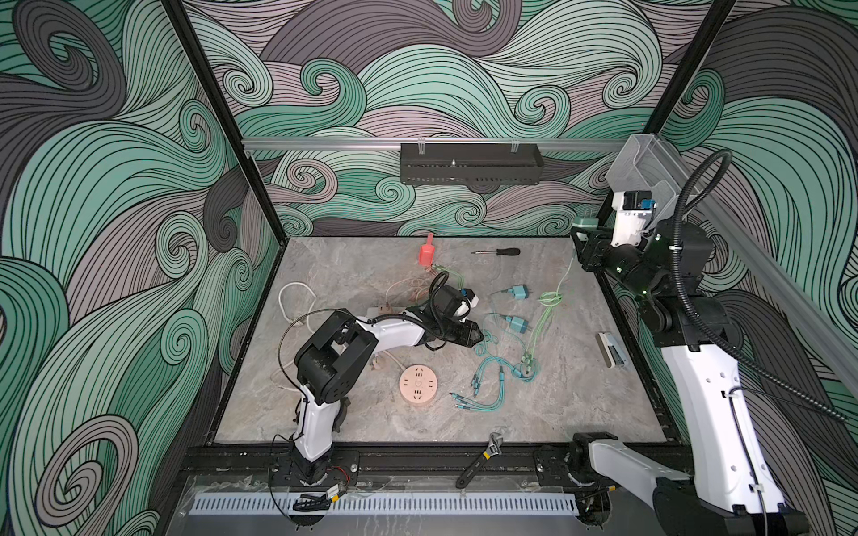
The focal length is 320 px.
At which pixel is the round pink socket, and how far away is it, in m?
(418, 385), 0.855 m
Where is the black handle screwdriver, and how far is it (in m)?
(500, 251), 1.182 m
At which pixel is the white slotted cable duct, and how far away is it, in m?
(555, 503), 0.713 m
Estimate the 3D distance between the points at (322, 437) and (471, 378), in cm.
42.5
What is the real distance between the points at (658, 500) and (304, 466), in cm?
58.6
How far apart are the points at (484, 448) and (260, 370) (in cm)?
63.2
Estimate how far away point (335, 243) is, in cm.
122.6
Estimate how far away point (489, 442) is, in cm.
78.6
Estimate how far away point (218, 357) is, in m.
0.899
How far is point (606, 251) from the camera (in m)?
0.552
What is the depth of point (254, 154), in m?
1.008
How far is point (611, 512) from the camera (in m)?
0.701
